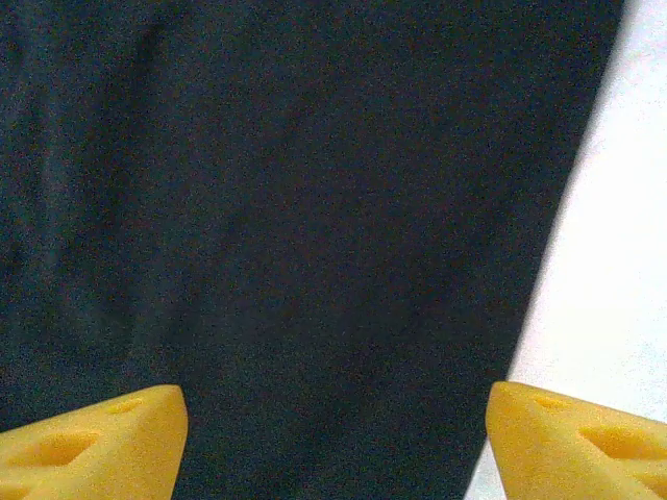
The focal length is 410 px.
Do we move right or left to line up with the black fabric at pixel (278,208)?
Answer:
Easy: left.
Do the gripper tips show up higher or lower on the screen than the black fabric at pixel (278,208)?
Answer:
In the picture, the gripper tips appear lower than the black fabric at pixel (278,208).
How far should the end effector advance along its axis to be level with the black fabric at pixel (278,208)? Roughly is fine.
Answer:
The black fabric at pixel (278,208): 11 centimetres.
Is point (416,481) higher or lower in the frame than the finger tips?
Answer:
Point (416,481) is lower in the frame.
